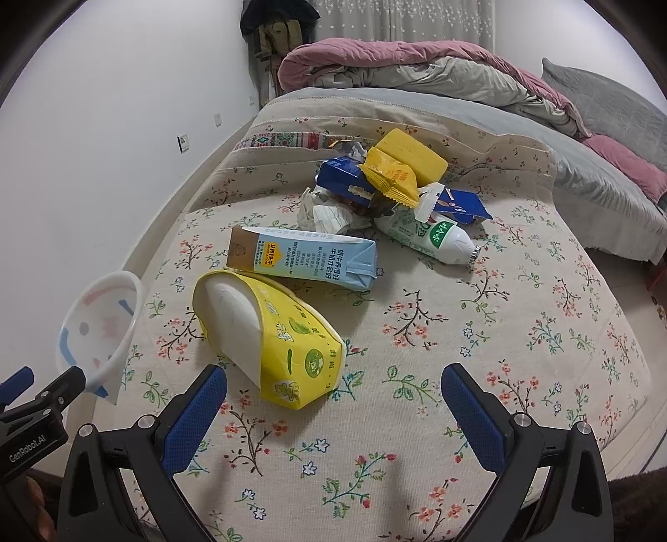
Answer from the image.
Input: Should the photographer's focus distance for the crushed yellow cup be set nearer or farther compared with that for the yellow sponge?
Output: Nearer.
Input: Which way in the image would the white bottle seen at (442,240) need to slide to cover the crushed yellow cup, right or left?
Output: Left.
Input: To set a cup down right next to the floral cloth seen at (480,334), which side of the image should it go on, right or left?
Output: Right.
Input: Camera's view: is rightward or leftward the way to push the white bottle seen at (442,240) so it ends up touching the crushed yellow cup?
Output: Leftward.
